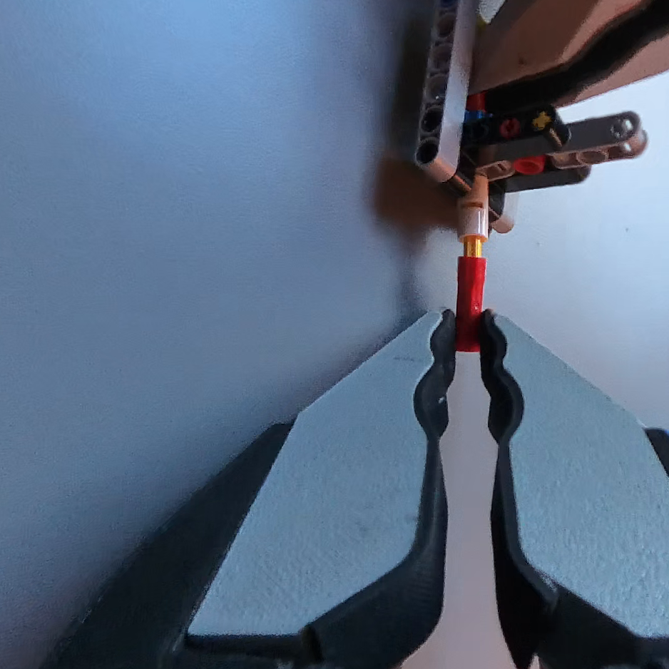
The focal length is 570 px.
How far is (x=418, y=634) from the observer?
0.243 ft

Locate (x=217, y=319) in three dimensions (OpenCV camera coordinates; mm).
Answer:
(-21, -2, 124)

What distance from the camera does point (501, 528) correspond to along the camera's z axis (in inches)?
2.95

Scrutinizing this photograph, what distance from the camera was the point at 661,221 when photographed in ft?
0.693

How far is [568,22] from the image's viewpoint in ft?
0.418

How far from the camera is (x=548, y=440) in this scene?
0.086m

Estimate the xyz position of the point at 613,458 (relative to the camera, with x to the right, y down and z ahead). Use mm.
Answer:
(43, 19, 80)

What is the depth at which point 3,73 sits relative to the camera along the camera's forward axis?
4.37 inches

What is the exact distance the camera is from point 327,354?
0.135 metres

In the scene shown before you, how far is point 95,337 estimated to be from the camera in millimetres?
113

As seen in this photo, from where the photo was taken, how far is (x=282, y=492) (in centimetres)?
8.5
